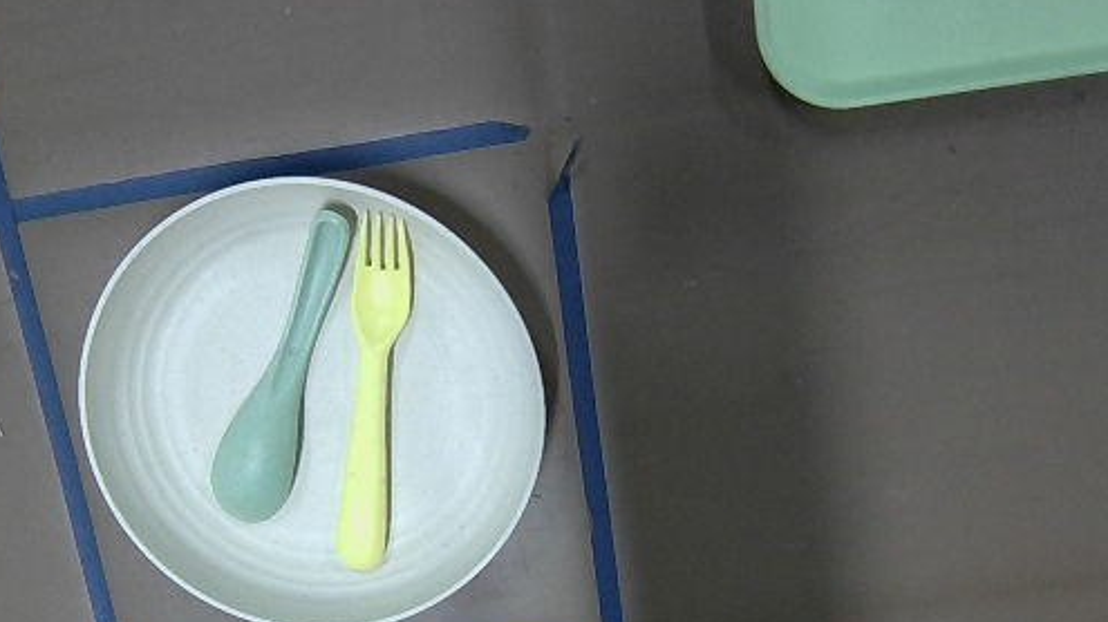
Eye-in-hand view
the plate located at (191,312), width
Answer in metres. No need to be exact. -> The plate located at (191,312): about 0.21 m.
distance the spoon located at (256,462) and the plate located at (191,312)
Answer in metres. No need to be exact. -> ~0.07 m
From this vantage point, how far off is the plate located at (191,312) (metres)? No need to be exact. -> 0.47 m.
